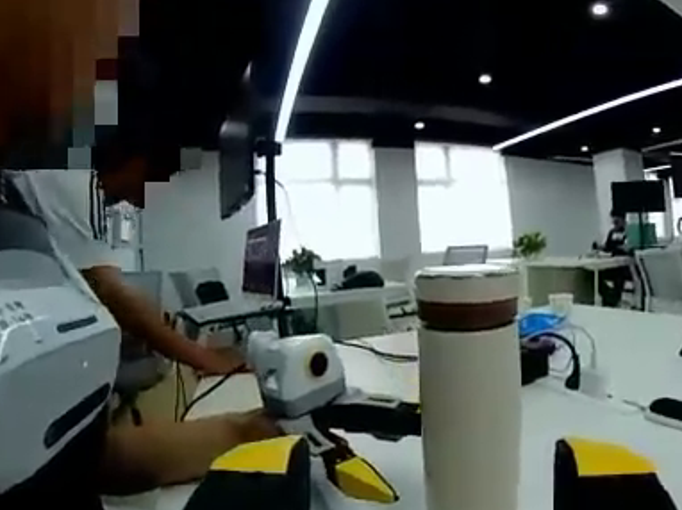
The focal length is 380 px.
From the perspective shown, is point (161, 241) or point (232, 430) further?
point (161, 241)

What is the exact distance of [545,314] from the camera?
74.3 cm

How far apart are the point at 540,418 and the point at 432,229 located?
15.771ft

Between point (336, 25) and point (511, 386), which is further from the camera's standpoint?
point (336, 25)

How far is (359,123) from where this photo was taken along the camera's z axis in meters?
4.839

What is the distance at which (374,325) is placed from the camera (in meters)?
2.856

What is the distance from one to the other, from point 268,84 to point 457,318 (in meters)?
4.011

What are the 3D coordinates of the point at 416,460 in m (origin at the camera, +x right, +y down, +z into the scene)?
(0.077, 0.235, 0.377)

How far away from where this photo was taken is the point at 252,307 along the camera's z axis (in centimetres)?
108.7

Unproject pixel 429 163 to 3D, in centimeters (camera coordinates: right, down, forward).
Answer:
(122.7, -133.0, 518.5)

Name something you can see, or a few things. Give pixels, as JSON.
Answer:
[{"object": "upright water cup", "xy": [472, 419]}]

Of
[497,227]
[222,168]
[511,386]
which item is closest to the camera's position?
[511,386]

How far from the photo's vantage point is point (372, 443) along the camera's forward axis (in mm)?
439

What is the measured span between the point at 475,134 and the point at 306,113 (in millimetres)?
2466

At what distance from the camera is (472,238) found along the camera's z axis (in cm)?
514.7

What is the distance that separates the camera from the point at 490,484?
0.179 meters

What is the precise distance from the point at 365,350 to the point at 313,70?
3.381 m

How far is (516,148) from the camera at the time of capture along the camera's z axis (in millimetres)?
5184
